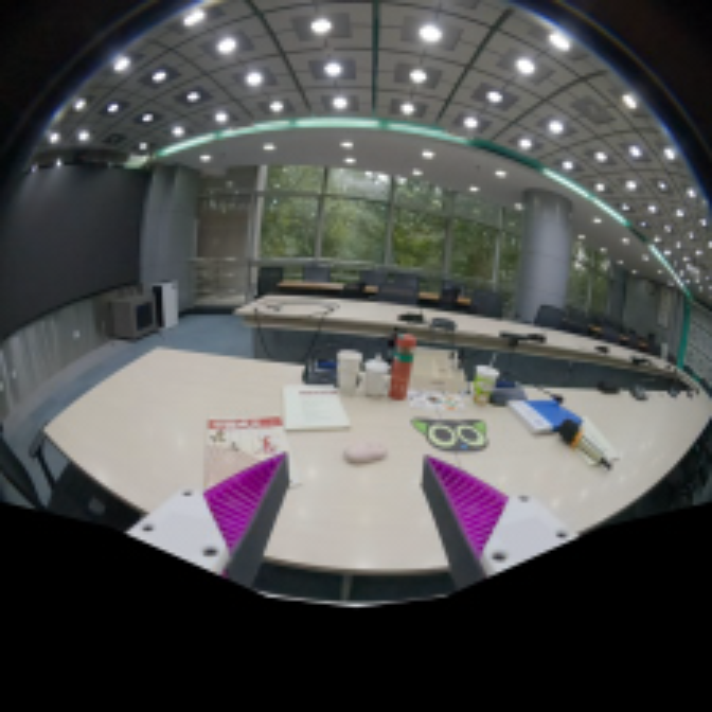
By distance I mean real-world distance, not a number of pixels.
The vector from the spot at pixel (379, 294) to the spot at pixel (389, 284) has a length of twenty centimetres.
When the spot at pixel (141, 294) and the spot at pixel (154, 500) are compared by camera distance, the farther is the spot at pixel (141, 294).
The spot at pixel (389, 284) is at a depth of three hundred twenty-one centimetres.
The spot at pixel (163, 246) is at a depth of three hundred seventy-four centimetres.
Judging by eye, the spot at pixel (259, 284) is four hundred eighty-three centimetres from the camera.
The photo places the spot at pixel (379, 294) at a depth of three hundred fourteen centimetres.
